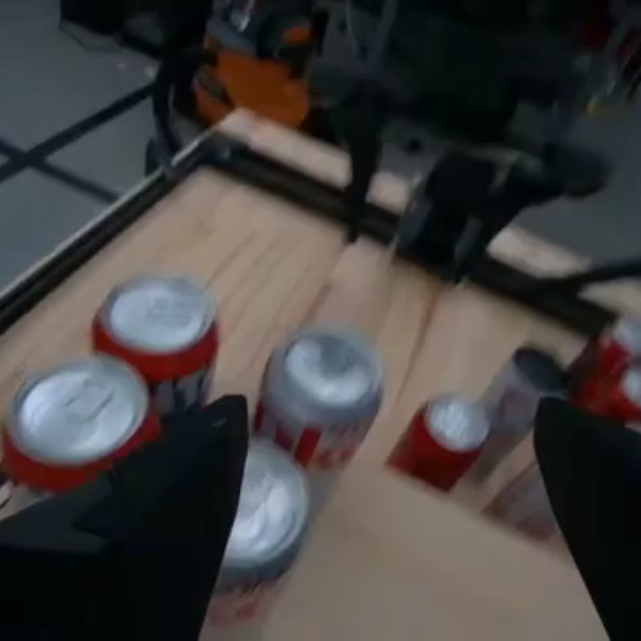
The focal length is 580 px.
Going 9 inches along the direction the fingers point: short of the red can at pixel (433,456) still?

yes

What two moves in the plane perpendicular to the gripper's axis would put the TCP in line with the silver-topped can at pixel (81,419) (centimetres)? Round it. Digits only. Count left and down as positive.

(12, 6)

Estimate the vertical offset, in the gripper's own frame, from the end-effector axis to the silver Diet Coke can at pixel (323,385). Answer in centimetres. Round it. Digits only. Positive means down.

7

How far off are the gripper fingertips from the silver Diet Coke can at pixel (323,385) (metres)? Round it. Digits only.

0.18

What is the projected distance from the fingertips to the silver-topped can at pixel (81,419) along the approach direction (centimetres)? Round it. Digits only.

11

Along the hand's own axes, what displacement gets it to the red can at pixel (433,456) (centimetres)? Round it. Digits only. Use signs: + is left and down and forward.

(-6, 21, 32)

